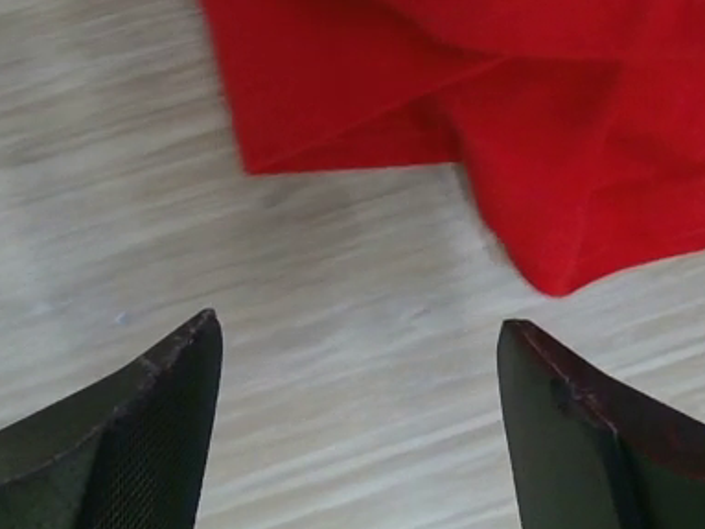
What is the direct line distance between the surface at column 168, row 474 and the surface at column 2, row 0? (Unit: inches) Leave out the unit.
4.9
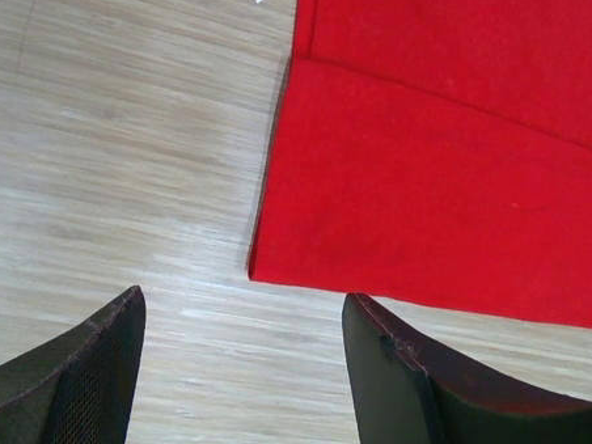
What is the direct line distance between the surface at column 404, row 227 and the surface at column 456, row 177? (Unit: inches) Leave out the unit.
1.7
